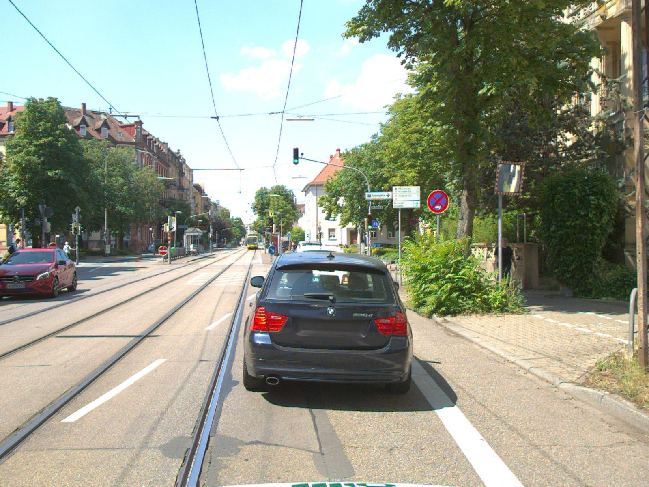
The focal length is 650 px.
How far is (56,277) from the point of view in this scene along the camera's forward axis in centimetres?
1947

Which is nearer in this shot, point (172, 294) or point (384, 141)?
point (172, 294)

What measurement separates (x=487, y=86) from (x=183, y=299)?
9.58 meters

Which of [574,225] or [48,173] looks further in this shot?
[48,173]

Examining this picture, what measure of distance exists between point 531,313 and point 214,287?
1193cm

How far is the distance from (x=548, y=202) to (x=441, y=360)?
33.0ft

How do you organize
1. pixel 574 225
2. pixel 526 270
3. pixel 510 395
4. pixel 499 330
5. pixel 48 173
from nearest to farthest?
pixel 510 395
pixel 499 330
pixel 574 225
pixel 526 270
pixel 48 173

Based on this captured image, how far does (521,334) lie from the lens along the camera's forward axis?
11.7 meters

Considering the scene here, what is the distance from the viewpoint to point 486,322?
44.2 feet

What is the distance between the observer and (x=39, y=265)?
64.6ft

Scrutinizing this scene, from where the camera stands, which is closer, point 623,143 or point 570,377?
point 570,377

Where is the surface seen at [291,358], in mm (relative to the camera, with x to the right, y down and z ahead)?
(-302, 1011, 6026)

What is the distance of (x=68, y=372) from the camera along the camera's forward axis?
25.4ft

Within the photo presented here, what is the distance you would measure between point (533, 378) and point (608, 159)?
58.4ft

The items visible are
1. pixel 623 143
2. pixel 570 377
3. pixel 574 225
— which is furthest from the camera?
pixel 623 143

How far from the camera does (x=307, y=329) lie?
6.12m

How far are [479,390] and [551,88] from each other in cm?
1008

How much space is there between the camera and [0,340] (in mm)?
10472

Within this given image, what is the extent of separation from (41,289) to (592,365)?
51.4ft

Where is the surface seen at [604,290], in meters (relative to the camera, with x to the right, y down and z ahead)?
(7.29, 1.16, 17.28)

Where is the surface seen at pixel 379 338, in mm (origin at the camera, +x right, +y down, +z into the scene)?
(514, 857, 6211)

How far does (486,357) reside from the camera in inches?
373

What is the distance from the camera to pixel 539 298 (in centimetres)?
1757
